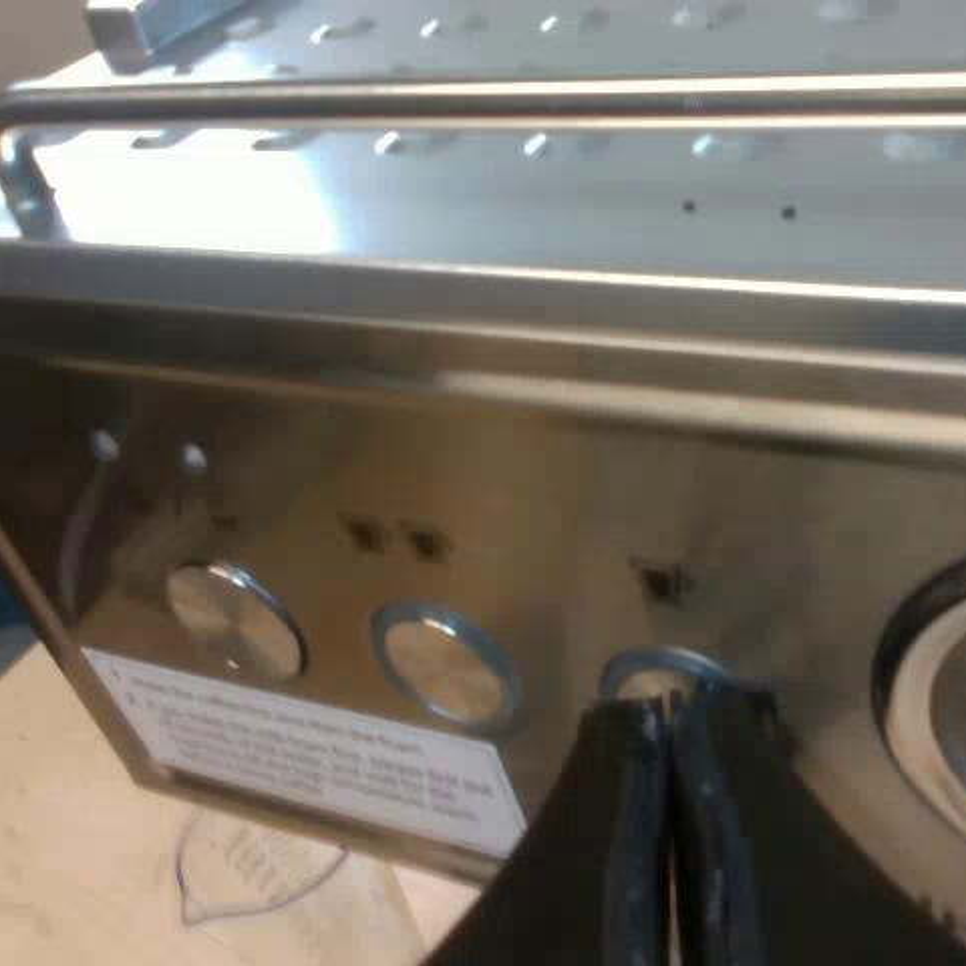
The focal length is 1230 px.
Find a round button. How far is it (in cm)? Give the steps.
Pixel: (224, 608)
Edges: (183, 568), (293, 677)
Size in pixels = √((293 − 183)² + (677 − 568)²) = 155 px
Actual size ≈ 1.9 cm
Depth = focal length × actual size / size in pixels = 1230 × 1.9 / 155 = 15.1 cm
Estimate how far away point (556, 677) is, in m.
0.132
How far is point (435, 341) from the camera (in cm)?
10.9
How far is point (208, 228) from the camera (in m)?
0.121
